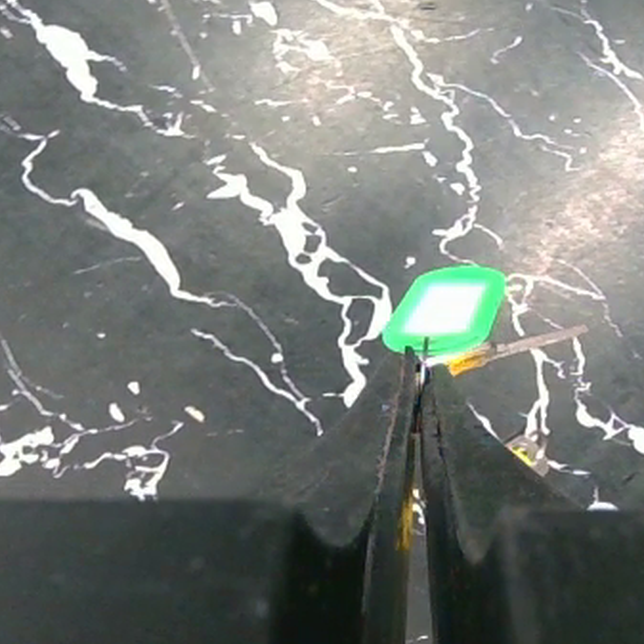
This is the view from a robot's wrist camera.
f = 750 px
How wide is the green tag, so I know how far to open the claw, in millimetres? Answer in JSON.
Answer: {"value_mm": 21}
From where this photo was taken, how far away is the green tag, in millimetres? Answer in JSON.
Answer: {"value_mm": 151}
